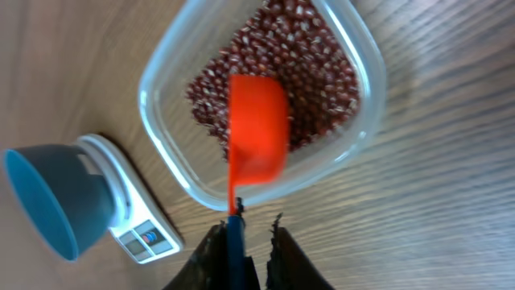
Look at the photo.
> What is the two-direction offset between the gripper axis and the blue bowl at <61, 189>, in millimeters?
222 millimeters to the left; 99 millimeters down
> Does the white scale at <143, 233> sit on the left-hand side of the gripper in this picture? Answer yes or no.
Yes
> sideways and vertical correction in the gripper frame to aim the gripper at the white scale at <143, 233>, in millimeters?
169 millimeters to the left; 213 millimeters down
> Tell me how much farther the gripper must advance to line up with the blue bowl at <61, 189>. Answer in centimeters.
Roughly 17.3 centimeters
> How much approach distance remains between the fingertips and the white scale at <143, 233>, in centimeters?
Roughly 22.7 centimeters
